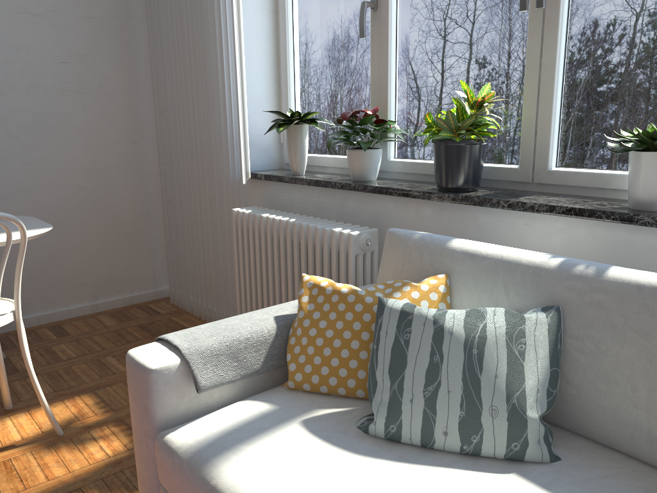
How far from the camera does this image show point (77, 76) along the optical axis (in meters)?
3.40

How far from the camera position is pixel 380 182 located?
2.37 m

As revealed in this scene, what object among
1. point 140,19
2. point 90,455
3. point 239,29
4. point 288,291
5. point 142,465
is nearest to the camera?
point 142,465

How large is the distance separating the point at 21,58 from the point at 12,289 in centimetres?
133

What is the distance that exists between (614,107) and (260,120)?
1.76 m

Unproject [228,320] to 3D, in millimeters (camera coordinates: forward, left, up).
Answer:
(1693, 297, -189)

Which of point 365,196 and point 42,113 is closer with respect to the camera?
point 365,196

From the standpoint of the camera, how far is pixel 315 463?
1245 mm

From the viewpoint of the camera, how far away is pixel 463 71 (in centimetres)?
219

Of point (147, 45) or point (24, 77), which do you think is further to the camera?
point (147, 45)

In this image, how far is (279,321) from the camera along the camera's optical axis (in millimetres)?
1684

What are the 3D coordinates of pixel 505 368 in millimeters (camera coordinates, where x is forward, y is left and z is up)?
(1270, -395, -249)

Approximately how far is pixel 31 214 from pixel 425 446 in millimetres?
2950

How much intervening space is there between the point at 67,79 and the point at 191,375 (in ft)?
8.52

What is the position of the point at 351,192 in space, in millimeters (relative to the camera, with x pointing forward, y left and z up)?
(2409, -99, 269)

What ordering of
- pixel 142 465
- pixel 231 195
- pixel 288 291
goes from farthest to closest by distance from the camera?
pixel 231 195 > pixel 288 291 > pixel 142 465

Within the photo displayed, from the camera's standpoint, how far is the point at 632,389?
123 cm

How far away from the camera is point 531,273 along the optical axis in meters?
1.44

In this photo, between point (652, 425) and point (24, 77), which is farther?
point (24, 77)

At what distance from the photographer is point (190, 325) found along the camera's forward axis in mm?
3425

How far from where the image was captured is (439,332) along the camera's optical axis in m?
1.34

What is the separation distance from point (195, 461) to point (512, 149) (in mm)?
1521

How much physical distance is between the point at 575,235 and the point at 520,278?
0.36m
